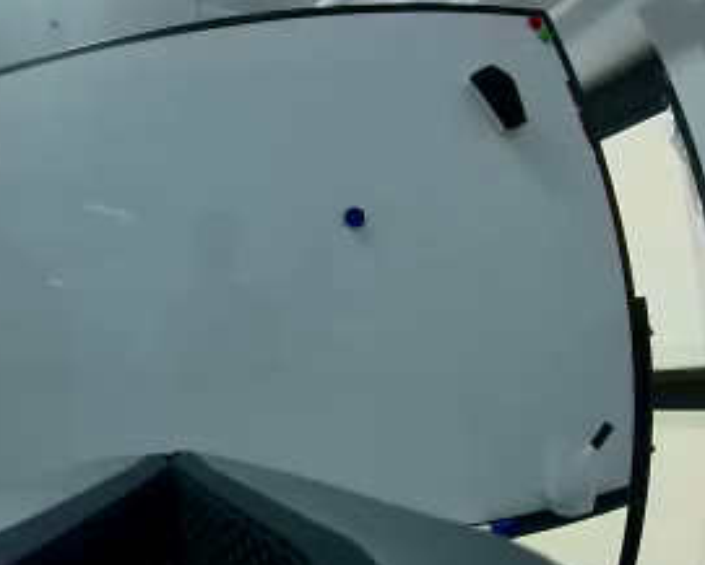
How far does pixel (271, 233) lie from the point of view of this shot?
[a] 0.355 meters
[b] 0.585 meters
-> [b] 0.585 meters
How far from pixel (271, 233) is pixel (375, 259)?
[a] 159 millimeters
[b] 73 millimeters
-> [a] 159 millimeters
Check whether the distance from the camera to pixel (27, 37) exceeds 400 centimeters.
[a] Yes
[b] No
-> [b] No
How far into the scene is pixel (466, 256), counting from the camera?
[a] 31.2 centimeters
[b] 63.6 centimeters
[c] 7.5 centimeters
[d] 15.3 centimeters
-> [b] 63.6 centimeters
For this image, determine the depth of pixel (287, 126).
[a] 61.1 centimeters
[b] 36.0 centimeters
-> [a] 61.1 centimeters
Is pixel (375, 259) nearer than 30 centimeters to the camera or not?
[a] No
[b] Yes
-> [a] No
